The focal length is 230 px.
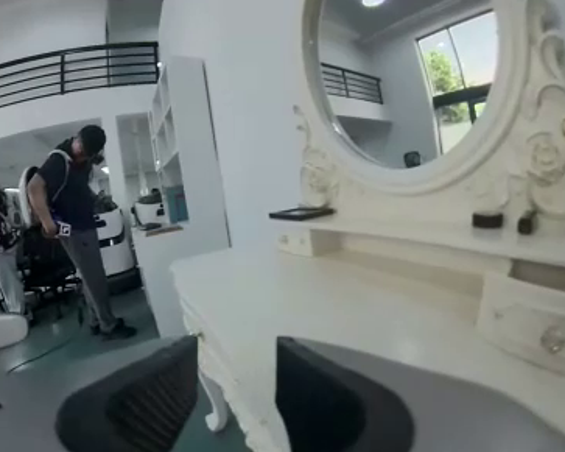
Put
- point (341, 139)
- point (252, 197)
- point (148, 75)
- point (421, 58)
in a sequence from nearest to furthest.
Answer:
point (421, 58), point (341, 139), point (252, 197), point (148, 75)

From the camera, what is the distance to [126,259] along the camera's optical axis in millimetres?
2315

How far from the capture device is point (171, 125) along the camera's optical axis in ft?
4.679

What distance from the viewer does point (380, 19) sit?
405mm

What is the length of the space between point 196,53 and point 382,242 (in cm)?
176.7

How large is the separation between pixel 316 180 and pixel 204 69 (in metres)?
1.273

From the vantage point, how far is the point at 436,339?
24.6 cm

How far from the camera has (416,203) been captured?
44.7cm

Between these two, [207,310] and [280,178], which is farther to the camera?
[280,178]

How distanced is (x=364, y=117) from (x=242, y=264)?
0.473 m

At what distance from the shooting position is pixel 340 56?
0.523 meters

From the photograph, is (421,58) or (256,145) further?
(256,145)

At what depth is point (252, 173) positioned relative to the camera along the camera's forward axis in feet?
3.502

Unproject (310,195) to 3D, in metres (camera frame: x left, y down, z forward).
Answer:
(-0.082, -0.087, 0.681)

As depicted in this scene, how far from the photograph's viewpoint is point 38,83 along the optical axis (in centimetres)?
191.5

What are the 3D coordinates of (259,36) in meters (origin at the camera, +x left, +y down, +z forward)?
(0.062, -0.735, 0.762)

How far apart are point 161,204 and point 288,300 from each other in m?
2.413

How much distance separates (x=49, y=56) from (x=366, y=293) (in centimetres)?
461.4

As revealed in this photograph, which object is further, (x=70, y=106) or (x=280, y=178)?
(x=70, y=106)

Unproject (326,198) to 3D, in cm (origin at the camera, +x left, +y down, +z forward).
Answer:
(-12.1, -7.4, 65.3)

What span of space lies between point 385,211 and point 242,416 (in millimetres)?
492

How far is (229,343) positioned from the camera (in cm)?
29.6

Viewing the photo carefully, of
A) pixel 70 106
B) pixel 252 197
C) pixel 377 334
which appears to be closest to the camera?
pixel 377 334
